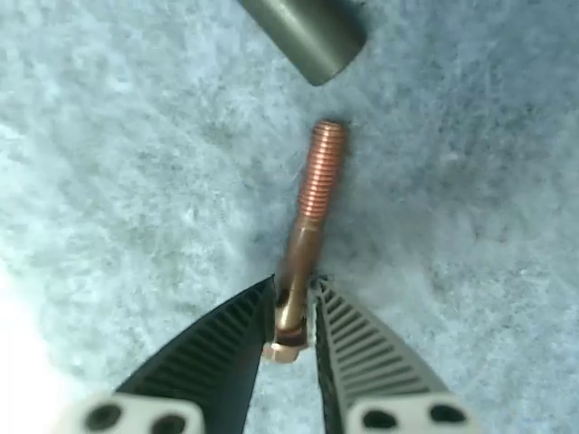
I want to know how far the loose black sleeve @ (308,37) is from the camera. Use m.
0.090 m

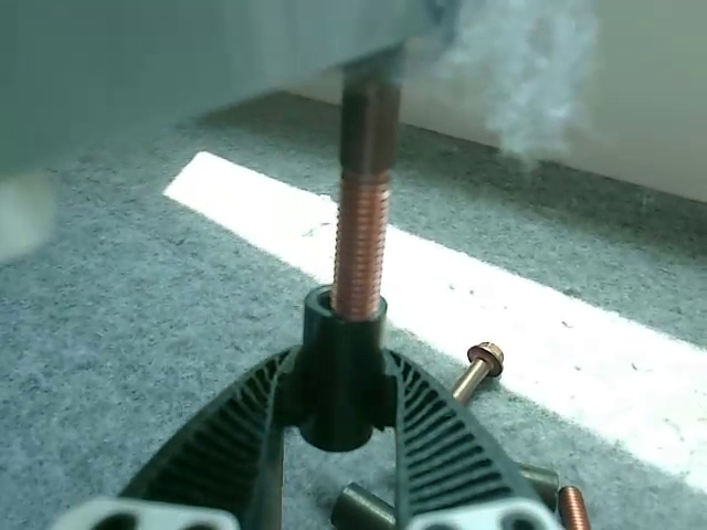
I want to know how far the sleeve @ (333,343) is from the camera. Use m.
0.109 m

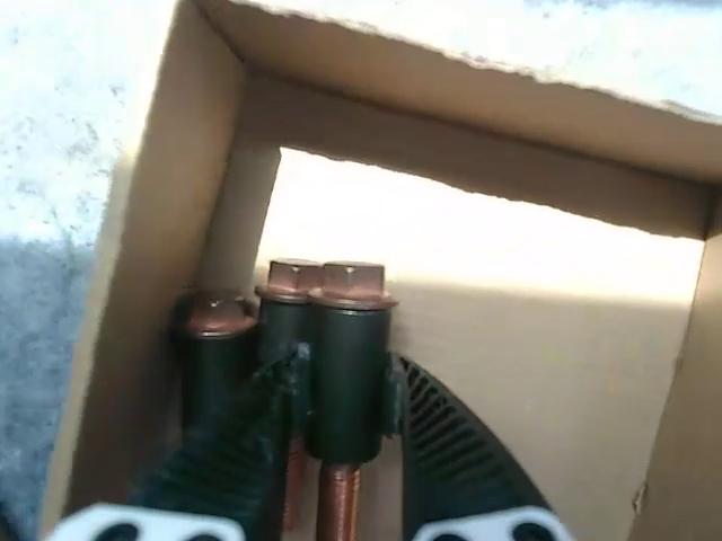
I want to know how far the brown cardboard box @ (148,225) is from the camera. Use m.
0.102 m

